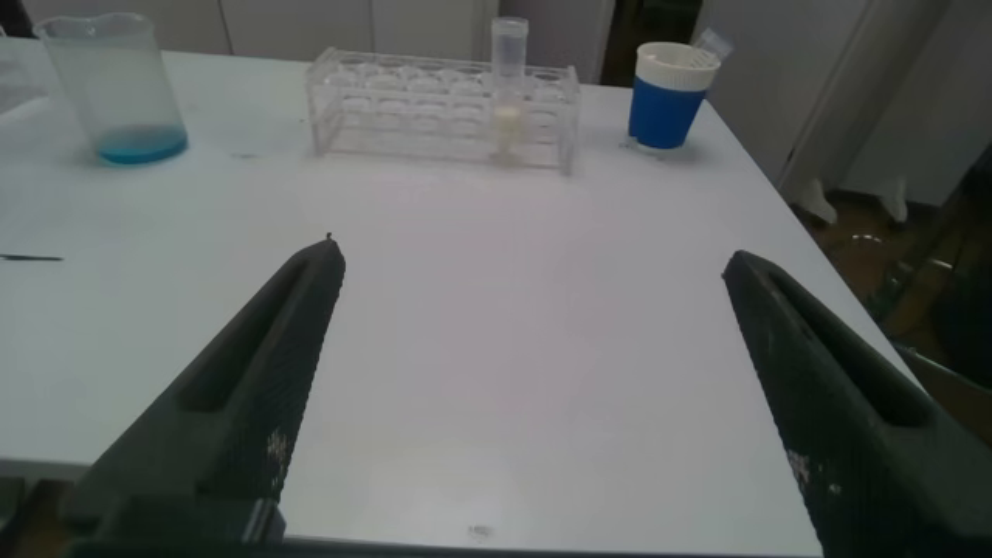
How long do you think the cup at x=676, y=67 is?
around 102 millimetres
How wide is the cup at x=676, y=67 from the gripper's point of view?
Just about 63 millimetres.
